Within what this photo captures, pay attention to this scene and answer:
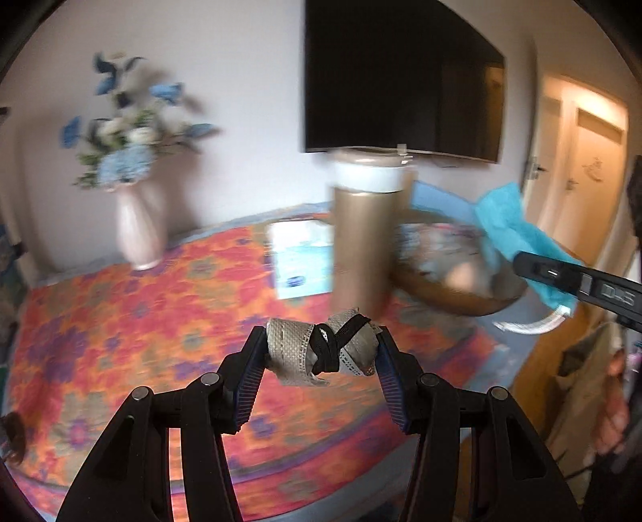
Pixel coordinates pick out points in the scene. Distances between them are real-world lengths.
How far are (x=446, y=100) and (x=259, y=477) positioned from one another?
2.867 ft

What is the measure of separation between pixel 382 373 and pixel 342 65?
0.521m

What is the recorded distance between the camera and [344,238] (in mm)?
229

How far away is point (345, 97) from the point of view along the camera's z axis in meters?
0.413

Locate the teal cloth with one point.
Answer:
(510, 224)

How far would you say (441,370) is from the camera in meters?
0.248

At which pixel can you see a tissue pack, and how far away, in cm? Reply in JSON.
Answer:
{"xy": [301, 261], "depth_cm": 31.1}

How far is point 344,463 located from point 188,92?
0.622 meters

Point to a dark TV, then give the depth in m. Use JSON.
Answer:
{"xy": [401, 76], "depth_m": 0.426}

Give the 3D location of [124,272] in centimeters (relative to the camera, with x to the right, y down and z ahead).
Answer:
(-36.6, 0.8, 35.9)

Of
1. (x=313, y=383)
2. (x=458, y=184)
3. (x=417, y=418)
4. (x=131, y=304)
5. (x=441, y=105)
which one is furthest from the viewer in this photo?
(x=458, y=184)

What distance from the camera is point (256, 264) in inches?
15.81

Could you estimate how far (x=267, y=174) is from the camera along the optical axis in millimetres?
542

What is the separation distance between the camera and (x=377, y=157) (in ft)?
0.602

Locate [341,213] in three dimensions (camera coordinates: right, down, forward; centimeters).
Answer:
(2.1, -5.0, 21.8)

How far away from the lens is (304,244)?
12.22 inches

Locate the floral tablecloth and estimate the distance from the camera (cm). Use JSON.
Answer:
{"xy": [120, 321], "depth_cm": 27.4}

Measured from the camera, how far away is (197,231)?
0.477 m

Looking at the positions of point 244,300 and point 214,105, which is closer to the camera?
point 244,300

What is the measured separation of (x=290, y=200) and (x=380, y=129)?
28.5 cm
